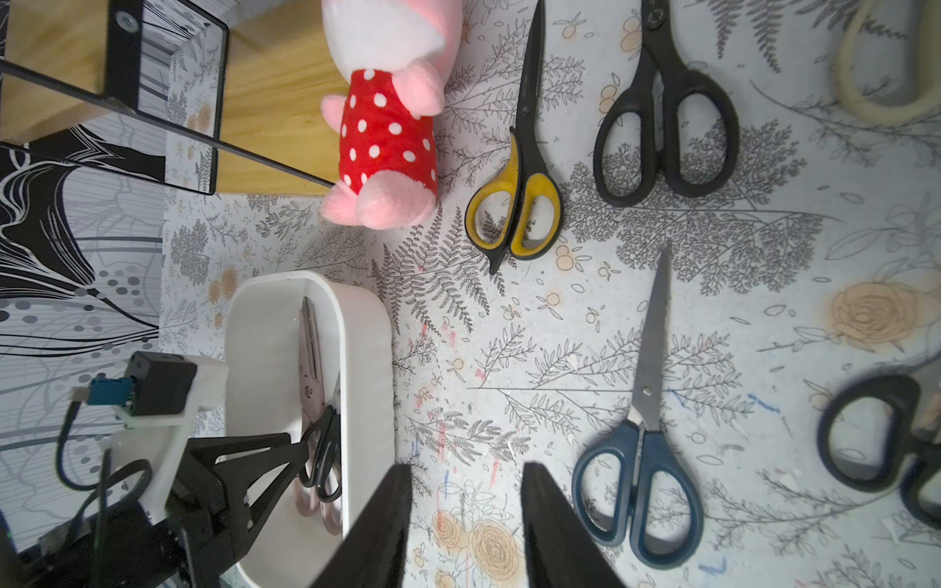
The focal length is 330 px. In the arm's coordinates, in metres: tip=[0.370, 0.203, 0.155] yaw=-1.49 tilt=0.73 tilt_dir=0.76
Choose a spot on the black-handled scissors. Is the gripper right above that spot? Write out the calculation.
Black-handled scissors: pixel (684, 82)
Going straight down, the gripper lands at: (573, 394)
Gap right in the picture ≈ 0.067 m
Gap up in the picture ≈ 0.169 m
Picture right, in the arm's axes = (cos(yaw), sin(yaw)) = (cos(-1.49), sin(-1.49)) = (0.081, -0.997)
Picture up, in the arm's axes = (-sin(yaw), cos(yaw)) = (0.997, 0.081)
Move = gap right · picture right + gap up · picture up = 0.067 · (0.081, -0.997) + 0.169 · (0.997, 0.081) = (0.174, -0.053) m
Goal = tip + move = (0.370, 0.203) + (0.174, -0.053) = (0.544, 0.150) m
Length of the move = √(0.174² + (-0.053)²) = 0.182 m
Lined up (within 0.02 m)? 0.182 ≥ 0.02, so no
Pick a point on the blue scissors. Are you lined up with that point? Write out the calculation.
Blue scissors: pixel (632, 503)
Going straight down, the gripper lands at: (573, 394)
Gap right in the picture ≈ 0.034 m
Gap up in the picture ≈ -0.054 m
Picture right, in the arm's axes = (cos(yaw), sin(yaw)) = (cos(-1.49), sin(-1.49)) = (0.081, -0.997)
Picture up, in the arm's axes = (-sin(yaw), cos(yaw)) = (0.997, 0.081)
Move = gap right · picture right + gap up · picture up = 0.034 · (0.081, -0.997) + (-0.054) · (0.997, 0.081) = (-0.051, -0.038) m
Goal = tip + move = (0.370, 0.203) + (-0.051, -0.038) = (0.319, 0.165) m
Length of the move = √((-0.051)² + (-0.038)²) = 0.064 m
Lined up (within 0.02 m)? 0.064 ≥ 0.02, so no
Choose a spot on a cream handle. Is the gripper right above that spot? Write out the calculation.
Cream handle: pixel (854, 101)
Going straight down, the gripper lands at: (573, 394)
Gap right in the picture ≈ 0.134 m
Gap up in the picture ≈ 0.143 m
Picture right, in the arm's axes = (cos(yaw), sin(yaw)) = (cos(-1.49), sin(-1.49)) = (0.081, -0.997)
Picture up, in the arm's axes = (-sin(yaw), cos(yaw)) = (0.997, 0.081)
Move = gap right · picture right + gap up · picture up = 0.134 · (0.081, -0.997) + 0.143 · (0.997, 0.081) = (0.153, -0.122) m
Goal = tip + move = (0.370, 0.203) + (0.153, -0.122) = (0.523, 0.081) m
Length of the move = √(0.153² + (-0.122)²) = 0.196 m
Lined up (within 0.02 m)? 0.196 ≥ 0.02, so no
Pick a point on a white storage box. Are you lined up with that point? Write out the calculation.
White storage box: pixel (292, 550)
Going straight down, the gripper lands at: (573, 394)
Gap right in the picture ≈ -0.247 m
Gap up in the picture ≈ -0.152 m
Picture right, in the arm's axes = (cos(yaw), sin(yaw)) = (cos(-1.49), sin(-1.49)) = (0.081, -0.997)
Picture up, in the arm's axes = (-sin(yaw), cos(yaw)) = (0.997, 0.081)
Move = gap right · picture right + gap up · picture up = -0.247 · (0.081, -0.997) + (-0.152) · (0.997, 0.081) = (-0.172, 0.234) m
Goal = tip + move = (0.370, 0.203) + (-0.172, 0.234) = (0.198, 0.437) m
Length of the move = √((-0.172)² + 0.234²) = 0.290 m
Lined up (within 0.02 m)? 0.290 ≥ 0.02, so no
